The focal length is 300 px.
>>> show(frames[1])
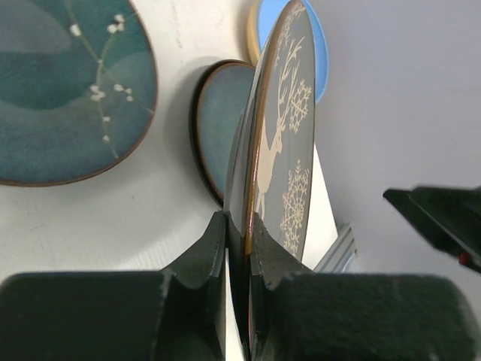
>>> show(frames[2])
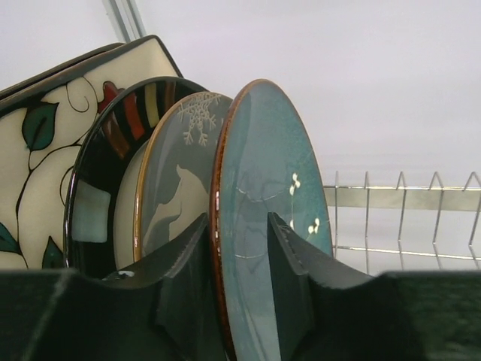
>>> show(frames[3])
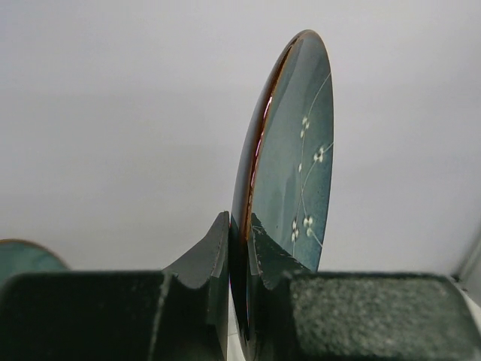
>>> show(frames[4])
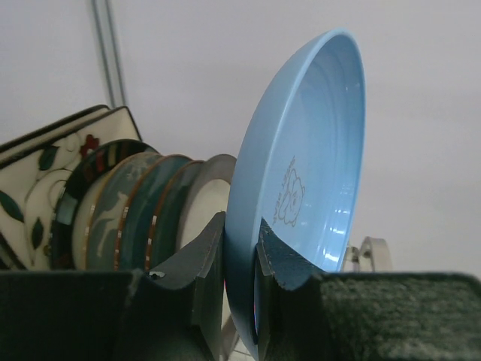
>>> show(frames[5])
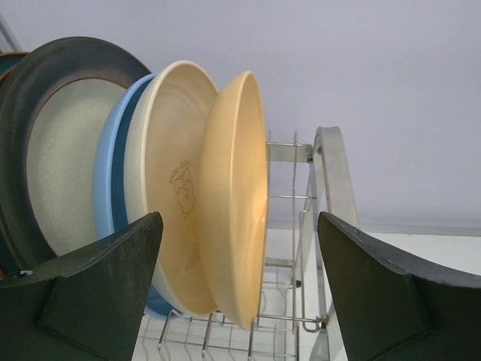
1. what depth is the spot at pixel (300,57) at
43.9 cm or so.
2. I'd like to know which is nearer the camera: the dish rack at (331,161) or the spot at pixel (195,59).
the dish rack at (331,161)
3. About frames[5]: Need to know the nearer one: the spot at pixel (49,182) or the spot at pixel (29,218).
That would be the spot at pixel (29,218).
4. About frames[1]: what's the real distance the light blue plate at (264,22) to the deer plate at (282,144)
About 35.5 cm.
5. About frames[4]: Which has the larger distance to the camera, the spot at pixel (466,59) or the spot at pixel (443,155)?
The spot at pixel (443,155), by depth.
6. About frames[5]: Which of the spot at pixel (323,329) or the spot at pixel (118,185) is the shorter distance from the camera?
The spot at pixel (118,185).
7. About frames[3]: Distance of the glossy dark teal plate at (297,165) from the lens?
The camera is 21.9 cm from the glossy dark teal plate at (297,165).
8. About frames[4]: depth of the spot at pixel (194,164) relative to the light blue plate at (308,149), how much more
I'd say 8.9 cm.
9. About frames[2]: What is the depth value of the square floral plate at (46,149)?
Looks like 15.4 cm.
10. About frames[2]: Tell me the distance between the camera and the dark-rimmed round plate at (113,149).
Estimated at 15.4 cm.
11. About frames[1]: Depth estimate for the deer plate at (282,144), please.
Somewhere near 19.4 cm.
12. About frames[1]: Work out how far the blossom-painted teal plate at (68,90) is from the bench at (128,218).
About 12.4 cm apart.
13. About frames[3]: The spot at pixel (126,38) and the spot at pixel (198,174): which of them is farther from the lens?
The spot at pixel (198,174) is further away.
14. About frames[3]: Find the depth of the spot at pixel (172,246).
Approximately 56.5 cm.
